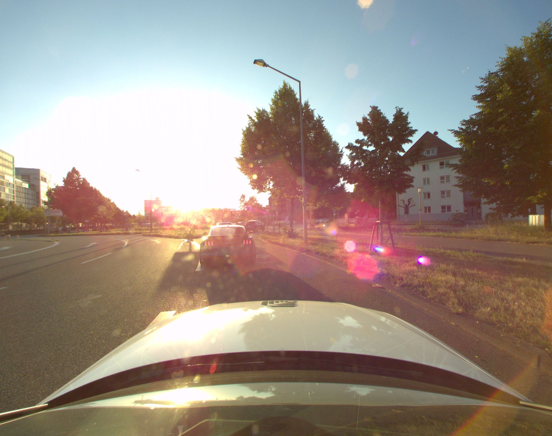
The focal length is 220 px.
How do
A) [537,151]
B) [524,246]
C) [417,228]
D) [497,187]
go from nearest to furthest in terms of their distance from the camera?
[524,246]
[537,151]
[497,187]
[417,228]

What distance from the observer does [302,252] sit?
10265mm

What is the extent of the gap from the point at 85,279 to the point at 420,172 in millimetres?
50702

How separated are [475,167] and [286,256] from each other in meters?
10.6

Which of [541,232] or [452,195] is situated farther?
[452,195]

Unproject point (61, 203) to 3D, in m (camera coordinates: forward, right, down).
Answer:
(46.81, -45.40, -2.96)

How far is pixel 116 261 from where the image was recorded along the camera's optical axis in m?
8.46

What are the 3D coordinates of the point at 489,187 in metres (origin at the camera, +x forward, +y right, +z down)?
(11.72, 11.40, -1.60)

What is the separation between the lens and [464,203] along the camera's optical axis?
3865cm

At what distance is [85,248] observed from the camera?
539 inches

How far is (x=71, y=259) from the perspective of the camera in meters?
9.24

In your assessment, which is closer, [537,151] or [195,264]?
[195,264]

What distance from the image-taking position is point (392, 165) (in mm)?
7595

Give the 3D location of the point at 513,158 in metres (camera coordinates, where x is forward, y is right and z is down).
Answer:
(10.51, 11.37, -2.81)

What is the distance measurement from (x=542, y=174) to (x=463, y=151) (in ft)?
10.2

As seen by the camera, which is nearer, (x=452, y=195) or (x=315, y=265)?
(x=315, y=265)

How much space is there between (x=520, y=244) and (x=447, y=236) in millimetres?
3722

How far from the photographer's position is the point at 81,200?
5031 cm

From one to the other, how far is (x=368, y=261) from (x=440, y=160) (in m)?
45.2

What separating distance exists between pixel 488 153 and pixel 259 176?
13.0 meters

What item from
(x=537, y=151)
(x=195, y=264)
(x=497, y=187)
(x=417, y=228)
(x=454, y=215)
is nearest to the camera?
(x=195, y=264)

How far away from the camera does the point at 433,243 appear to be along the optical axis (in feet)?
35.6

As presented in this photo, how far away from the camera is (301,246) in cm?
1108
